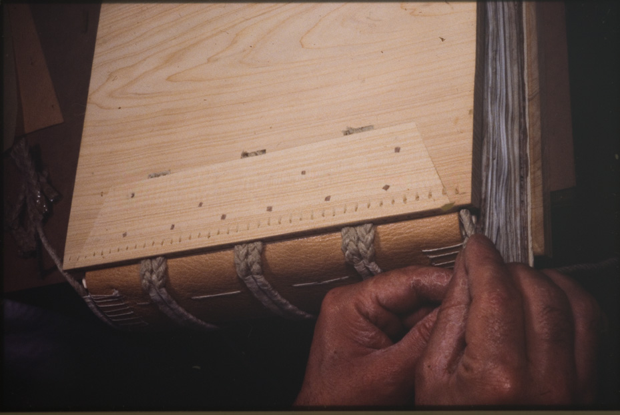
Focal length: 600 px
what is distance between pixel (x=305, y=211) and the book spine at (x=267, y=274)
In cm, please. Close to 4.4 cm.
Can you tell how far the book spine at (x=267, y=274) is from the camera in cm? Maybe 34.2 cm.
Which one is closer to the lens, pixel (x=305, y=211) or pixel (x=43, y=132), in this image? Pixel (x=305, y=211), I think.
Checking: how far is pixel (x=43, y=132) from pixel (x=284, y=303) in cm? Just about 25.5 cm.
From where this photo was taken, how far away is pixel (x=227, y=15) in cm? Its depth is about 41.4 cm.
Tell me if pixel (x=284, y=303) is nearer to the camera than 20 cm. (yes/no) No.
